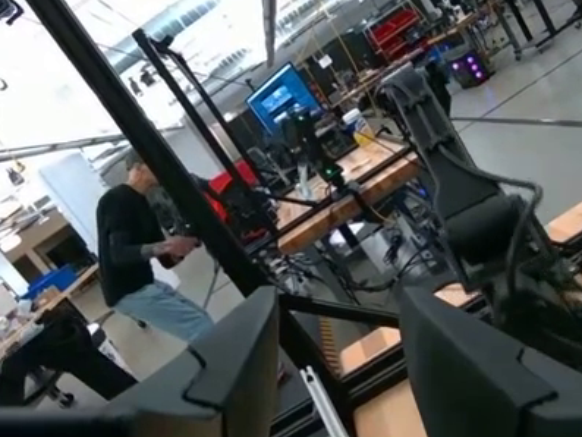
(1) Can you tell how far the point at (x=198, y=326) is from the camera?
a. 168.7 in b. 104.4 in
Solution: b
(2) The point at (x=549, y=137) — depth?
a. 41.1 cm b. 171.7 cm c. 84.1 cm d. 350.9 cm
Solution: d
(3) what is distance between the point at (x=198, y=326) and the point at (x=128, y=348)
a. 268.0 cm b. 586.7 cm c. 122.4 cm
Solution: a
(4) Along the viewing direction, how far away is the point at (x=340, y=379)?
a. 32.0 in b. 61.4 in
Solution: a
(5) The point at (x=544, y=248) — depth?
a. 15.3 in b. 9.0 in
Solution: a
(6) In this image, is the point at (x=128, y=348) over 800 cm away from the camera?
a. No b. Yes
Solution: a
